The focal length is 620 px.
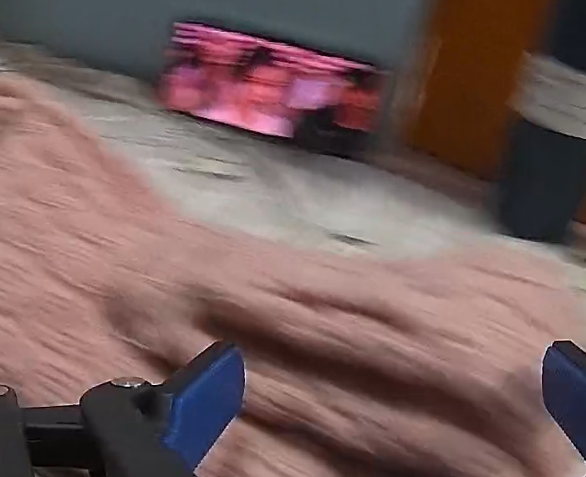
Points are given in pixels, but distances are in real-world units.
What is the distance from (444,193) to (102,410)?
0.339m

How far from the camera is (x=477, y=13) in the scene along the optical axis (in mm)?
418

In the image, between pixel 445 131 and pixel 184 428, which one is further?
pixel 445 131

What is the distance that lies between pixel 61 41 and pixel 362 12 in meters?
0.268

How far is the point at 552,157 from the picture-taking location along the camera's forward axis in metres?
0.361

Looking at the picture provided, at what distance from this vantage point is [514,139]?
37.3 cm

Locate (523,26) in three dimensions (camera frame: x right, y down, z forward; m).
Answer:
(0.160, -0.150, 0.402)

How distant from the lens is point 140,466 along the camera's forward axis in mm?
73

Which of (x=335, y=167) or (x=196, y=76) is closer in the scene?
(x=335, y=167)

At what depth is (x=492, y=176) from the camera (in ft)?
1.468

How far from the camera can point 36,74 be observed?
44.0 cm

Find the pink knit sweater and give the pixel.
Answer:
[77, 233]

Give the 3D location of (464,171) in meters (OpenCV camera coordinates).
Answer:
(0.127, -0.049, 0.452)

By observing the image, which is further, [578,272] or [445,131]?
[445,131]

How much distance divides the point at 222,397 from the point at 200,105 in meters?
0.370

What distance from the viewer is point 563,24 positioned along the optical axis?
33.2cm

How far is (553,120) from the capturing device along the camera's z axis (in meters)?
0.353

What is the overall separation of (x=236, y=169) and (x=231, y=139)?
0.183 feet
